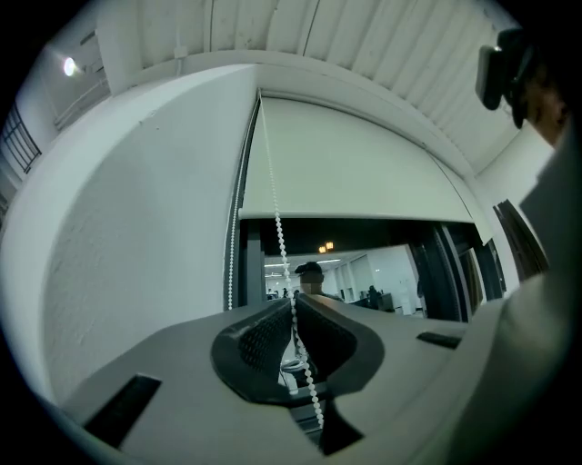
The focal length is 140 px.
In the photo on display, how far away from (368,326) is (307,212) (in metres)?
0.24

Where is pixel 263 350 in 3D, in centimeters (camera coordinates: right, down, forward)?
(-1.5, 6.6, 6.2)

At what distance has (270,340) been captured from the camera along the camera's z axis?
6.9 cm

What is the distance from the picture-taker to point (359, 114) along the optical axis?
687 millimetres

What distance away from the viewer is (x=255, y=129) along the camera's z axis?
0.40 meters

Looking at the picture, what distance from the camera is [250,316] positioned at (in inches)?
2.61

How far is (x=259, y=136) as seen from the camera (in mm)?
376

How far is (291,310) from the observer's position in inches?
3.84

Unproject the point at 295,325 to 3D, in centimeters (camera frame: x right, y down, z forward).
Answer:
(0.4, 7.6, 9.8)

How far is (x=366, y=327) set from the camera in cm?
5.1

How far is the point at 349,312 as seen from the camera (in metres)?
0.07
